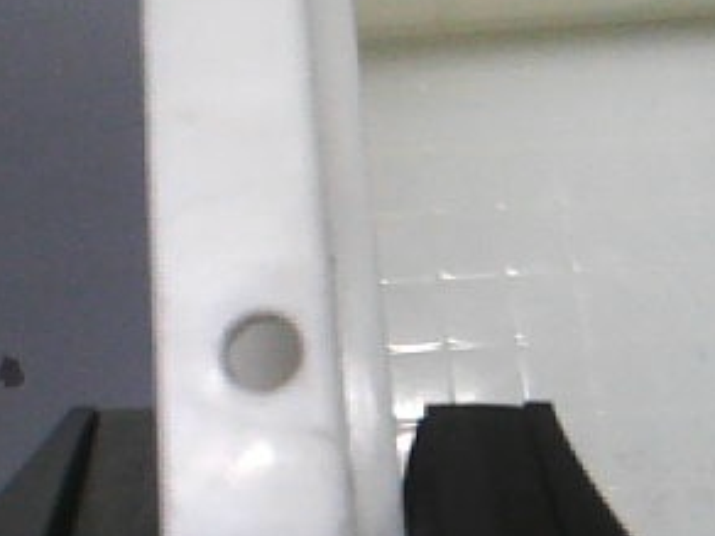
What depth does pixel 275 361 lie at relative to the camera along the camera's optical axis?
0.282 feet

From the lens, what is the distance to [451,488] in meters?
0.096

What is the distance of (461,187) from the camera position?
1.466ft

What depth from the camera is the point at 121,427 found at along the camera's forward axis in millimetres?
106

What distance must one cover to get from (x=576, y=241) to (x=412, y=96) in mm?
90

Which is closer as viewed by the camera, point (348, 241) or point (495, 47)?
point (348, 241)

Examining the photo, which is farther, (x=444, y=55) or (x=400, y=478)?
(x=444, y=55)

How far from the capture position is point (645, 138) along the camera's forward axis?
0.474 m

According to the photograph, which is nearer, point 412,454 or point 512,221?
point 412,454

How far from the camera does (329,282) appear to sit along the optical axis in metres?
0.088

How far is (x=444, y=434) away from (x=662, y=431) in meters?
0.292

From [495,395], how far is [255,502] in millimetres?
303

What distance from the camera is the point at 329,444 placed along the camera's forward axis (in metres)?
0.084

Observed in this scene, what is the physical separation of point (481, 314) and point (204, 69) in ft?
1.057

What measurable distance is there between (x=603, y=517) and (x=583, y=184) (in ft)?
1.203

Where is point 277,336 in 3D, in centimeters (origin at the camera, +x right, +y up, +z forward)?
(-0.6, -0.5, 8.6)

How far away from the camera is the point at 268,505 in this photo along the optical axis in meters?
0.083

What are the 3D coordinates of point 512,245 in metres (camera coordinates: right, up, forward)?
(0.055, 0.008, 0.431)

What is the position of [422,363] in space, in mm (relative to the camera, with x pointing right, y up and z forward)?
(21, -31, 395)

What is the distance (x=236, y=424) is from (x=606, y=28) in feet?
1.460

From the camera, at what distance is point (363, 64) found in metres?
0.478
